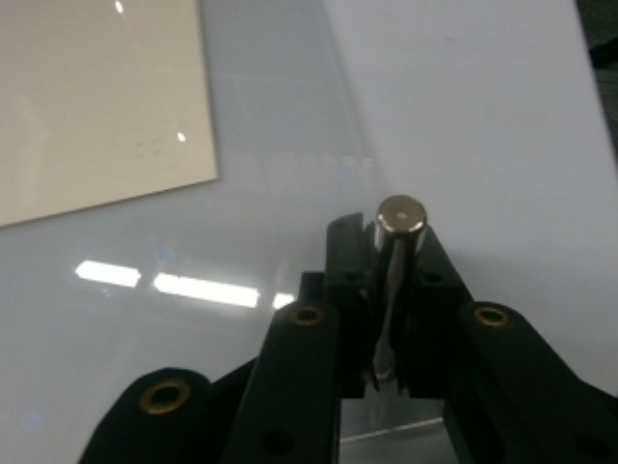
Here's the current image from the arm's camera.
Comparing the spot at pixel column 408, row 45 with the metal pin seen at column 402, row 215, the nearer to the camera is the metal pin seen at column 402, row 215.
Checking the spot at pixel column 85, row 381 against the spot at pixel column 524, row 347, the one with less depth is the spot at pixel column 524, row 347.
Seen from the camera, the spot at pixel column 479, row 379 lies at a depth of 6.2 centimetres.
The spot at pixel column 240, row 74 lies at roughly 18.9 centimetres from the camera.
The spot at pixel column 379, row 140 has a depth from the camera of 16.0 centimetres.
